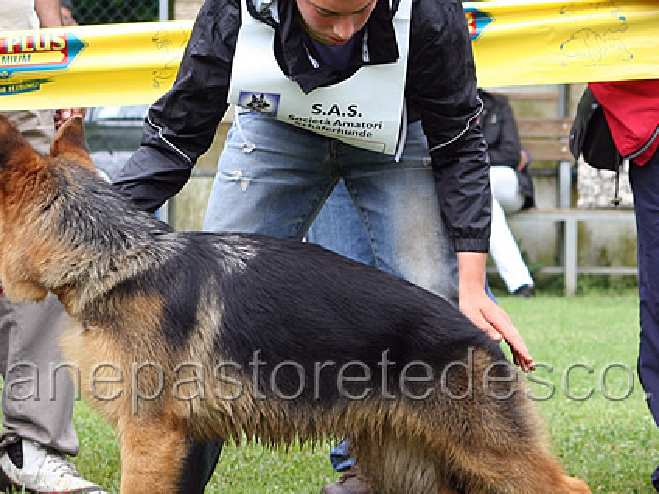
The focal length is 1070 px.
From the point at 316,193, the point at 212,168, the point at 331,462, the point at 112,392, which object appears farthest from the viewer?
the point at 212,168

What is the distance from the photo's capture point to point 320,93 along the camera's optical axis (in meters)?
3.40

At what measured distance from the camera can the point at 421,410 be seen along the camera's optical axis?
314 cm

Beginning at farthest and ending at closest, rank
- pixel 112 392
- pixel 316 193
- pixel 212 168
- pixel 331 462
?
pixel 212 168 > pixel 331 462 > pixel 316 193 > pixel 112 392

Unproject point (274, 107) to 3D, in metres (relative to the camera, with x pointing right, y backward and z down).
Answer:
(-0.18, -3.48, -0.45)

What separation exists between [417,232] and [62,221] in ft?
3.91

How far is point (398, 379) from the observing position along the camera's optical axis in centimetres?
313

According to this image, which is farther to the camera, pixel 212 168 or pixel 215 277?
pixel 212 168

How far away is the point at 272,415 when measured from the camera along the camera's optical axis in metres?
3.21

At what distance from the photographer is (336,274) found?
3253mm

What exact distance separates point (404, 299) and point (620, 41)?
1.88 metres

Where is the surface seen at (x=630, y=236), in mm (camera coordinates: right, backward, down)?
(3257, -11756, -108)

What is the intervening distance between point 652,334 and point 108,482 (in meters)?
2.34

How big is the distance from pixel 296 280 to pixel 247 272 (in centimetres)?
15

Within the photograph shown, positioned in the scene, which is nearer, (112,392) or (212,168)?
(112,392)

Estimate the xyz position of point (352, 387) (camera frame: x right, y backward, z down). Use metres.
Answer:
(0.07, -3.16, 0.42)

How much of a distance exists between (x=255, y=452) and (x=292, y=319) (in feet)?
6.43

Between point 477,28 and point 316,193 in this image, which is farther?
point 477,28

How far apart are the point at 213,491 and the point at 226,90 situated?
1730mm

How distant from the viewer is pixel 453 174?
356 centimetres

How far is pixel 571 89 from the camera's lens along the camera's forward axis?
1237 cm

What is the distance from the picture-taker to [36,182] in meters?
3.24

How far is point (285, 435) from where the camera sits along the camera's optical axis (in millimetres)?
3278
